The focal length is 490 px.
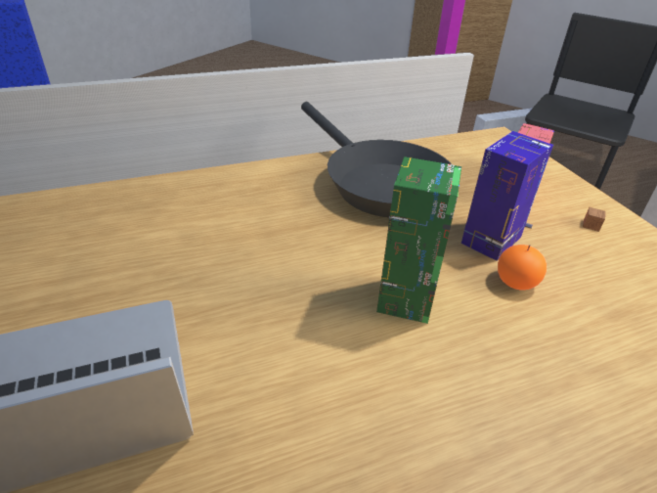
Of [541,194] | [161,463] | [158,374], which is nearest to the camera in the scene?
[158,374]

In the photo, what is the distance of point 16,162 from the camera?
40.15 inches

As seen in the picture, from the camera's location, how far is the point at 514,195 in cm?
69.7

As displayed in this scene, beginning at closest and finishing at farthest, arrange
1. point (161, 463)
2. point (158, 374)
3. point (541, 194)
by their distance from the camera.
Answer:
1. point (158, 374)
2. point (161, 463)
3. point (541, 194)

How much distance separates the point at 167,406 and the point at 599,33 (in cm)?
260.1

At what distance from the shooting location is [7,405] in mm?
328

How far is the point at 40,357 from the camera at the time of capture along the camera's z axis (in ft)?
1.895

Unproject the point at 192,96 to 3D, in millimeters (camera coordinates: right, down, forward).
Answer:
(-294, -325, 1066)

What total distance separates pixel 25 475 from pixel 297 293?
365 mm

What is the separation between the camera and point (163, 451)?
1.654 feet

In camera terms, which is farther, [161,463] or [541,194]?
[541,194]

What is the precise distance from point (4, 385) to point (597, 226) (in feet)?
2.933

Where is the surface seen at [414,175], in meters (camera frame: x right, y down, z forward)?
(0.099, -0.082, 0.564)

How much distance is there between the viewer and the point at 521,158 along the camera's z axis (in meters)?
0.675

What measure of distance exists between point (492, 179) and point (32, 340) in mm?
642

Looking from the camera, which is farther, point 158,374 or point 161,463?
point 161,463

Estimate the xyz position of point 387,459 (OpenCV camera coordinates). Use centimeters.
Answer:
(6.2, 22.0, 50.5)

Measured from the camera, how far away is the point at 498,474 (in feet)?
1.624

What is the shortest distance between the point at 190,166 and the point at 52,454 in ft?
2.713

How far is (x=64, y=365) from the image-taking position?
0.570m

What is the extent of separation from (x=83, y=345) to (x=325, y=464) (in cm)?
32.2

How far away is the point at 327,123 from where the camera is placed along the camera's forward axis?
1014 millimetres

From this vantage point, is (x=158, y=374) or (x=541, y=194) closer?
(x=158, y=374)
